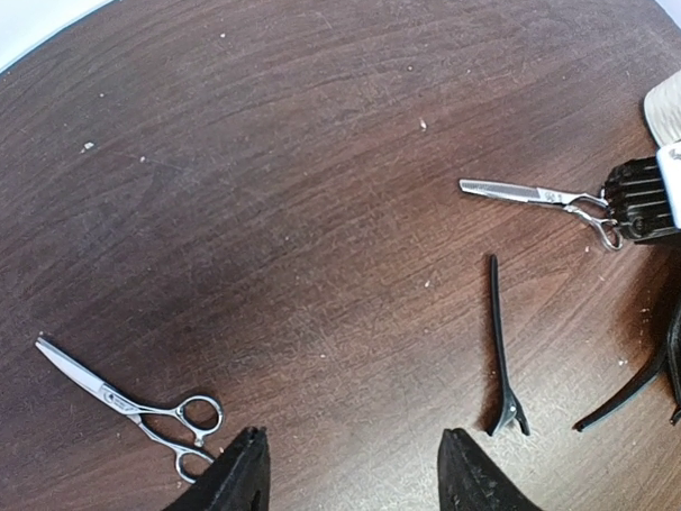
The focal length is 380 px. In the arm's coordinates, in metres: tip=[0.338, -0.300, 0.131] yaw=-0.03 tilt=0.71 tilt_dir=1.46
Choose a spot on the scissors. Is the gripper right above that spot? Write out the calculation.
Scissors: at (105, 392)
Going straight down, the gripper lands at: (339, 401)
Error right in the picture ~ -0.149 m
Error up in the picture ~ -0.007 m (measured parallel to the ground, though from here the point appears above the landing spot)
Picture right, in the arm's axes = (cos(yaw), sin(yaw)) = (cos(-0.03), sin(-0.03)) = (1.000, -0.030)
Picture up, in the arm's axes = (-sin(yaw), cos(yaw)) = (0.030, 1.000)
Move = error right * picture right + error up * picture up = -0.149 * (1.000, -0.030) + (-0.007) * (0.030, 1.000) = (-0.149, -0.003) m
New position = tip + move = (0.338, -0.300) + (-0.149, -0.003) = (0.189, -0.303) m
Length of the move = sqrt((-0.149)**2 + (-0.003)**2) = 0.149 m
Lined up (within 0.02 m)? 0.149 >= 0.02, so no
